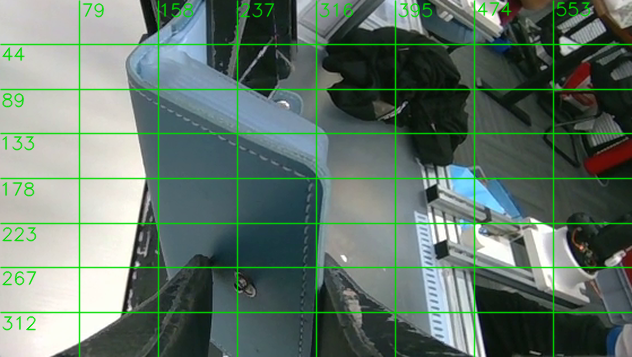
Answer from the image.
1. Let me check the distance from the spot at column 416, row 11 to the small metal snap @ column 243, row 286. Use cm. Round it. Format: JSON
{"value_cm": 127}
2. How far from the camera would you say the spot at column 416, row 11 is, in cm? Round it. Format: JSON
{"value_cm": 130}
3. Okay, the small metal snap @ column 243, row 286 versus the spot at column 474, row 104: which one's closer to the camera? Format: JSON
{"value": "small metal snap @ column 243, row 286"}
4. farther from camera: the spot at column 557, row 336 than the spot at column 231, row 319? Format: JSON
{"value": true}
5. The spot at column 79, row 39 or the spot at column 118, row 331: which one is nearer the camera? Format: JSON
{"value": "spot at column 118, row 331"}
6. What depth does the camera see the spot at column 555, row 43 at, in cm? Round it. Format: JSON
{"value_cm": 438}
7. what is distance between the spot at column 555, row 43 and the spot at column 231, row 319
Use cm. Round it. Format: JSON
{"value_cm": 483}
